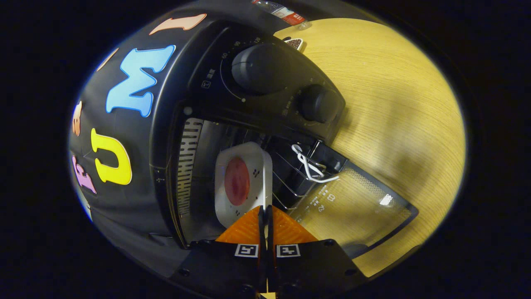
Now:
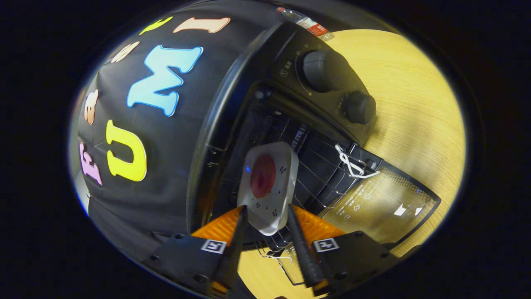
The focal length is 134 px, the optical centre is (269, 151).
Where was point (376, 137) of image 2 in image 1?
[345, 130]
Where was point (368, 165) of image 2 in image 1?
[331, 166]
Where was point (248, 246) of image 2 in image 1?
hidden
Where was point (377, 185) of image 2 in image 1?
[348, 182]
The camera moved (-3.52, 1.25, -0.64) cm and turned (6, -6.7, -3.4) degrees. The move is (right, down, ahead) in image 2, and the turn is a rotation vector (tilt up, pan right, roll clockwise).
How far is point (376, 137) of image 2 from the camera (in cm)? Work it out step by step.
Match in image 1: (345, 130)
Lens distortion: too large to triangulate
Depth ≈ 15.2 cm
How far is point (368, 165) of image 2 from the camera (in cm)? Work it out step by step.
Match in image 1: (331, 166)
Lens distortion: too large to triangulate
Depth ≈ 11.6 cm
